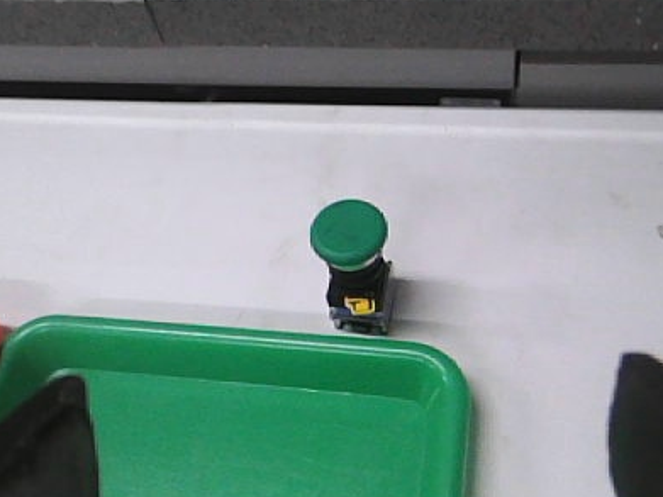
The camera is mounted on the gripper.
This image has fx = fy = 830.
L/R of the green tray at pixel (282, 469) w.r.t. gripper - Left.
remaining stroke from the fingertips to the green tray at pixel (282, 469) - 0.242 metres.
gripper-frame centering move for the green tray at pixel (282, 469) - Left by 0.034 metres, then down by 0.199 metres.
